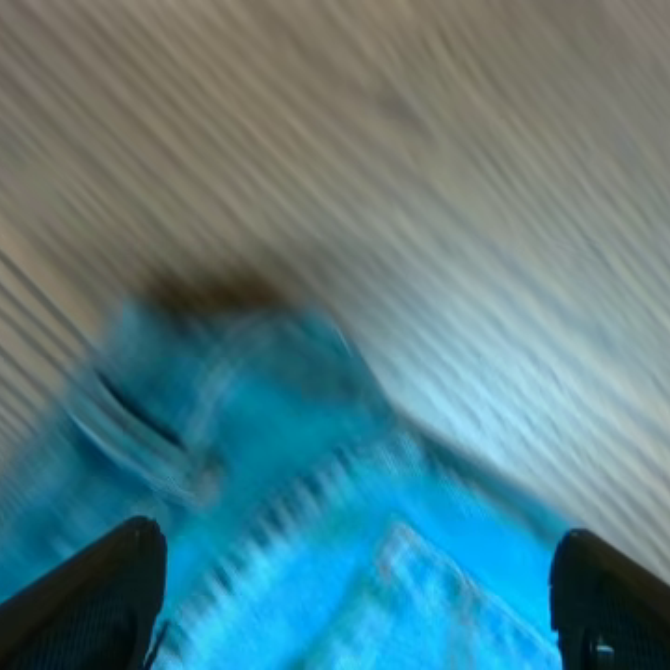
(1) Robot, is the jeans @ x=358, y=559 under 5 centimeters from your finger tips? Reply YES or NO.
Solution: NO
